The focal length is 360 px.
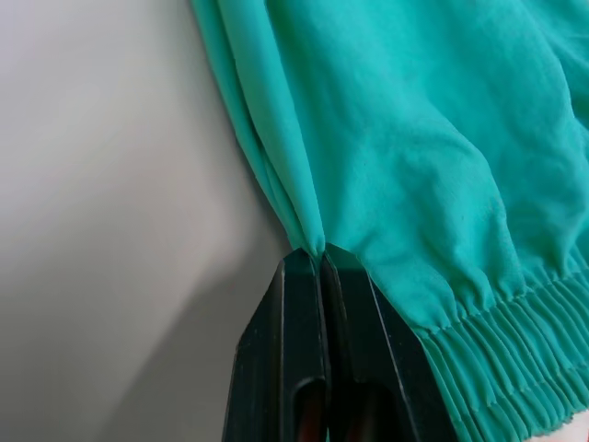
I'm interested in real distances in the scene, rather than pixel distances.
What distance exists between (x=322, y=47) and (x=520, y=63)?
0.242ft

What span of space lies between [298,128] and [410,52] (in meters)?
0.052

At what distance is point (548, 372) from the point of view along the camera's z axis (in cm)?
10.0

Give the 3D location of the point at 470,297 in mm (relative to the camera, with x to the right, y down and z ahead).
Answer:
(53, 24, 107)

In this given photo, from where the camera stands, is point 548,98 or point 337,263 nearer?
point 337,263

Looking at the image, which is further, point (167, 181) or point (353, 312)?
point (167, 181)

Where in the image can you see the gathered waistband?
[515,341]

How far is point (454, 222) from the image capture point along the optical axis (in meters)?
0.106

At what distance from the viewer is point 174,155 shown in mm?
99

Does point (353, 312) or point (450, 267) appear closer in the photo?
point (353, 312)

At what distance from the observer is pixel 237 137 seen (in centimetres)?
10.1

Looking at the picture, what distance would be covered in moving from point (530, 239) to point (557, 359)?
0.038 meters

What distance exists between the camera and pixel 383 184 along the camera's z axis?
10.3 centimetres

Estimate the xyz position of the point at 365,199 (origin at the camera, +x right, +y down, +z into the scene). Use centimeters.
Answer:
(2.0, -0.5, 10.2)

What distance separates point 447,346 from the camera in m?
0.100

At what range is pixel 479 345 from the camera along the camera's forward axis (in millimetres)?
101

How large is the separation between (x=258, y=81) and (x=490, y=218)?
82 mm

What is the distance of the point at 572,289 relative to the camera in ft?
0.376
